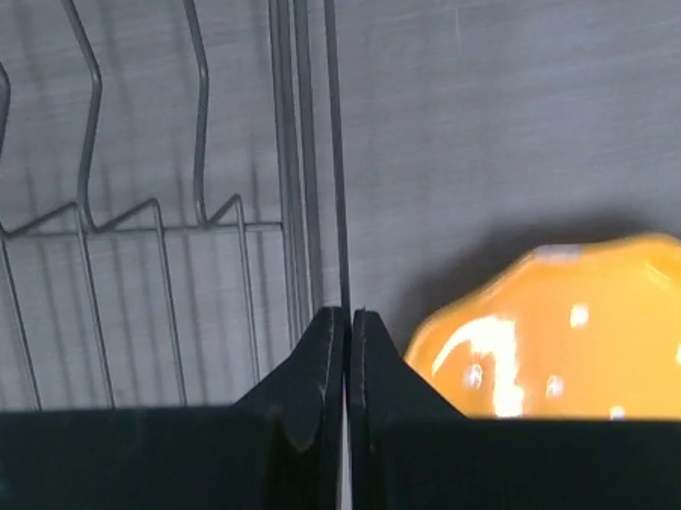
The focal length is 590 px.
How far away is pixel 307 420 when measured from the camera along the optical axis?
78 mm

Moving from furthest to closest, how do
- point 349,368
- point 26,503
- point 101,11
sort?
point 101,11 → point 349,368 → point 26,503

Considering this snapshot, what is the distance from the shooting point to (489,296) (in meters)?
0.233

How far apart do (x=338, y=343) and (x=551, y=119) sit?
164mm

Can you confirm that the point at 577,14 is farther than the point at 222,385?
No

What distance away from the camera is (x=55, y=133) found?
0.236 metres

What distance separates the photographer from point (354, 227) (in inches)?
9.70

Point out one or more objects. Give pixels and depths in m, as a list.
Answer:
- orange-yellow plate (616,355): 0.252 m

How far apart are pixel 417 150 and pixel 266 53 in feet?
0.230

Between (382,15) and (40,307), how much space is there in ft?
0.611

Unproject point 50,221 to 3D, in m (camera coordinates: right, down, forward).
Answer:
(-0.119, -0.014, 0.246)

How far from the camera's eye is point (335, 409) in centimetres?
8.3

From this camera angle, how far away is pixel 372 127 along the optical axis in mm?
236

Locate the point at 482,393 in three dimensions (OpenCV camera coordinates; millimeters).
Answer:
(62, 60, 256)

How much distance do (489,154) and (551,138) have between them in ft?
0.085

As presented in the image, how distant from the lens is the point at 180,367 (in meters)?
0.263

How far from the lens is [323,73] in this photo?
0.755 feet

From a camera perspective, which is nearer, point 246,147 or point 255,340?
point 246,147
